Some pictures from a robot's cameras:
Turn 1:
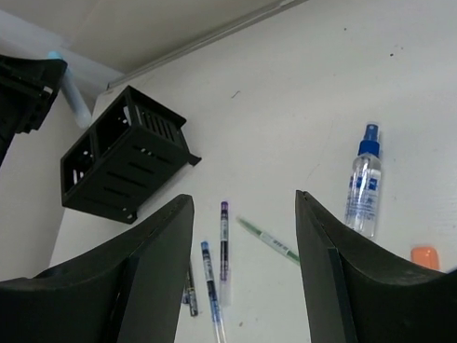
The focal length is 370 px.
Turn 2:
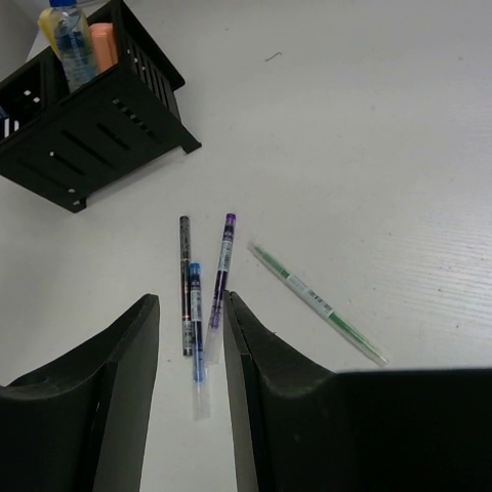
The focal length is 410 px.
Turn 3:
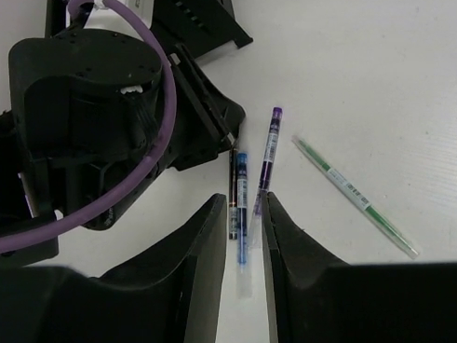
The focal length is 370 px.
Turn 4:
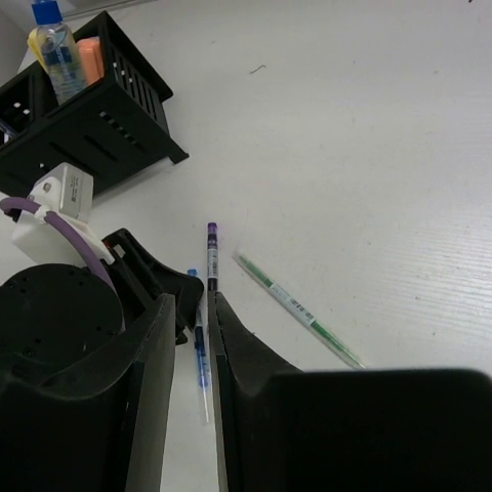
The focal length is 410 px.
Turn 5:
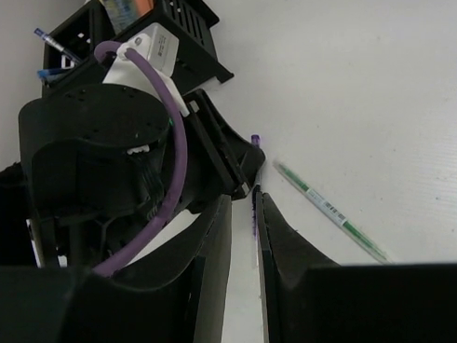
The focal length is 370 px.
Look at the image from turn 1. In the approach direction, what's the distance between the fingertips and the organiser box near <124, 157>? It's 26.3 centimeters.
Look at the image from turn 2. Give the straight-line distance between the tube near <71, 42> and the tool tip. My estimate: 31.8 centimeters.
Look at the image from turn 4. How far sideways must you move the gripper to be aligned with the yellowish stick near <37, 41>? 14.7 centimeters to the left to line up with the yellowish stick near <37, 41>.
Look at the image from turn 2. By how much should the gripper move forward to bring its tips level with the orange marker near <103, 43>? 29.9 centimeters along the approach axis.
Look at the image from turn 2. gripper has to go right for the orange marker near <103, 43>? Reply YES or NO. NO
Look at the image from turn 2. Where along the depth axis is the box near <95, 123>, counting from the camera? Depth: 38.7 centimeters.
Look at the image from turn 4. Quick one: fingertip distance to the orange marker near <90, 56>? approx 31.6 centimeters
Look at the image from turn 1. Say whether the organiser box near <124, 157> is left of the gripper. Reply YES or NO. YES
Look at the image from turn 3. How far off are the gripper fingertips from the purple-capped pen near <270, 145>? I'd put it at 22.9 centimeters.
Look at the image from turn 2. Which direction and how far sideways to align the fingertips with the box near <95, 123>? Something like 9.8 centimeters to the left.
